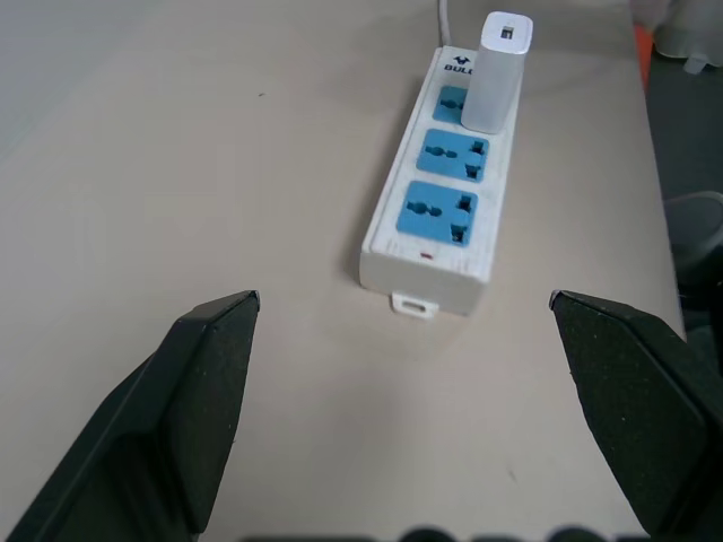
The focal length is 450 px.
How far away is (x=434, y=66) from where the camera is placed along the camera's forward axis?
25.3 centimetres

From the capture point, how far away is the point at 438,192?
0.196 m

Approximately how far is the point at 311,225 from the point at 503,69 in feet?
0.368

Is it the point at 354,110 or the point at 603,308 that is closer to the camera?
the point at 603,308

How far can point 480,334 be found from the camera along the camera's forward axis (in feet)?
0.622

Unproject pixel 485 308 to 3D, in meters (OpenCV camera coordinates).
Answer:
(0.054, 0.016, 0.197)

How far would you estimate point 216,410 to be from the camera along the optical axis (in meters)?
0.075

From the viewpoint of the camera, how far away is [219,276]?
7.93 inches

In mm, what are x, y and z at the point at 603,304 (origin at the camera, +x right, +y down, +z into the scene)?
(47, 6, 86)

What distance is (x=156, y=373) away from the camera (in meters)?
0.066

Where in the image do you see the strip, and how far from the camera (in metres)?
(440, 202), 0.193 metres

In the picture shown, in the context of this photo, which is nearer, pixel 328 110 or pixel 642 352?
pixel 642 352

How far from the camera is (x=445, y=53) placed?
0.258 meters

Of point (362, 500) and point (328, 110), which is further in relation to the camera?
point (328, 110)

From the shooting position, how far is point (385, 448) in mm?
161

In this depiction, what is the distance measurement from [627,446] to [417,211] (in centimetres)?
13.8

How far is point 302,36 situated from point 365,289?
0.721ft

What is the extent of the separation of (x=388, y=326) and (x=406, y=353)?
0.014 metres
